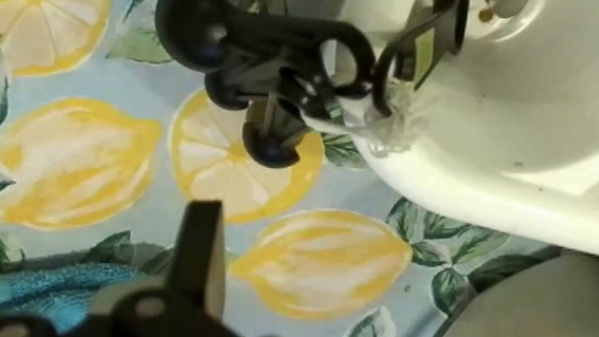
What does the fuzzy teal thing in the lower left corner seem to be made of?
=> Fabric, like terry cloth
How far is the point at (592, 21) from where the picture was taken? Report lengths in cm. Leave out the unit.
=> 30
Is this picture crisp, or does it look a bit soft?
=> A bit soft and blurry
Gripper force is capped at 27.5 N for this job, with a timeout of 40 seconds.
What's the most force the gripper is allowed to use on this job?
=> 27.5 N
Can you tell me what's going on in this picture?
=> Black mechanical-looking parts reach over a surface with a lemon print, next to a glossy white basin-like object, with some teal fabric in a lower corner.
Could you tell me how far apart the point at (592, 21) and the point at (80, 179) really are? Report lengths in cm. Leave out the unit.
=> 24
